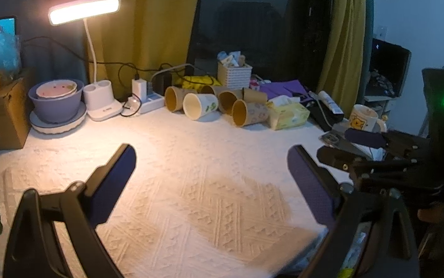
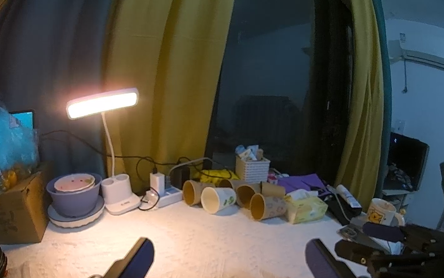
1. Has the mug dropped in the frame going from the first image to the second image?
yes
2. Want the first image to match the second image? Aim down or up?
up
